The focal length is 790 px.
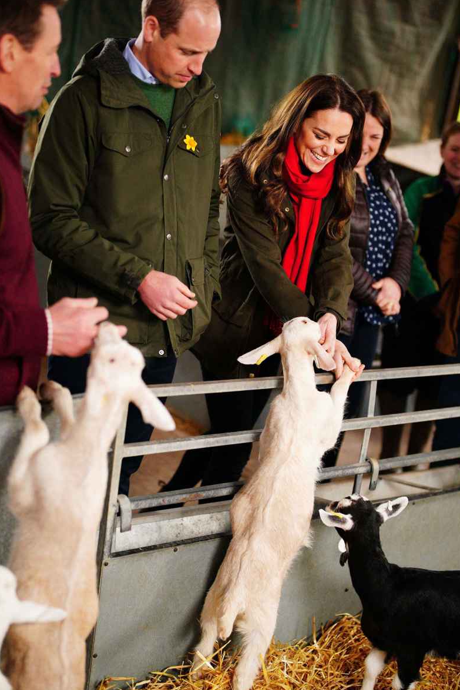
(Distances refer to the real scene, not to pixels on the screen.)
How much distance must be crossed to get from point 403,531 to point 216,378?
827 mm

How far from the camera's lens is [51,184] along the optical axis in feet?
6.43

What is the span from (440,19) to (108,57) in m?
4.22

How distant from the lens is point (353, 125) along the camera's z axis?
243 cm

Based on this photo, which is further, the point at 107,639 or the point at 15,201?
the point at 107,639

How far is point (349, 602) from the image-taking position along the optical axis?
8.57ft

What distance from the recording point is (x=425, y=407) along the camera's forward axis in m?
4.15

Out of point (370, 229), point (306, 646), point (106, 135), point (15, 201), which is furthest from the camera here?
point (370, 229)

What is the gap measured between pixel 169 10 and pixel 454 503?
1884 millimetres

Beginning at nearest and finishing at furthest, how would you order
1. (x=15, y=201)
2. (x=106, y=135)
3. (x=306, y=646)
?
(x=15, y=201)
(x=106, y=135)
(x=306, y=646)

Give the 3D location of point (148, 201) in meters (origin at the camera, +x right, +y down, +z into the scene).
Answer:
(-0.22, -0.38, 2.07)

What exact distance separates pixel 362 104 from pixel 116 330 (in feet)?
4.25

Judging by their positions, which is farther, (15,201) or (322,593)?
(322,593)

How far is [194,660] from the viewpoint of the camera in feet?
6.98

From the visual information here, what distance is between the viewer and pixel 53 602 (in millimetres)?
1485

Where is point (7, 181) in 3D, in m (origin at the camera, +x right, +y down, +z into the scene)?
(-0.39, -0.29, 1.39)

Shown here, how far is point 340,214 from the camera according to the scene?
2.57 meters

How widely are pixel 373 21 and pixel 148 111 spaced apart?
146 inches

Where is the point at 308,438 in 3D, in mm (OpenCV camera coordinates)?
(203, 242, 2038)

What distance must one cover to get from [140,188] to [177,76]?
30 centimetres

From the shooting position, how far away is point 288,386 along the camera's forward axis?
209cm

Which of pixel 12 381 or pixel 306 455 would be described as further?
pixel 306 455

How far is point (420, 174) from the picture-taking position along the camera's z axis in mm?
5762
